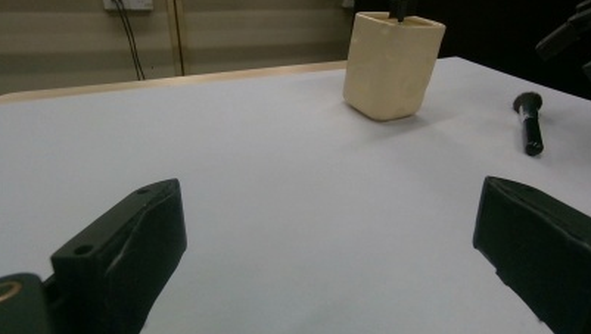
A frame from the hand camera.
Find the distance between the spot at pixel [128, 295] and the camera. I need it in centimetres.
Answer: Approx. 6.7 centimetres
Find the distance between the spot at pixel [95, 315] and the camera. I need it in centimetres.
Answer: Approx. 6.0 centimetres
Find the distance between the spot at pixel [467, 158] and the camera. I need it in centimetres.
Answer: Approx. 33.1 centimetres
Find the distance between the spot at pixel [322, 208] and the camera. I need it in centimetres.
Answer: Approx. 24.7 centimetres
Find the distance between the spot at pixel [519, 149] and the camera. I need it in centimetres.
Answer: Approx. 35.7 centimetres
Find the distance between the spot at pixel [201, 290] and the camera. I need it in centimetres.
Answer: Approx. 17.9 centimetres
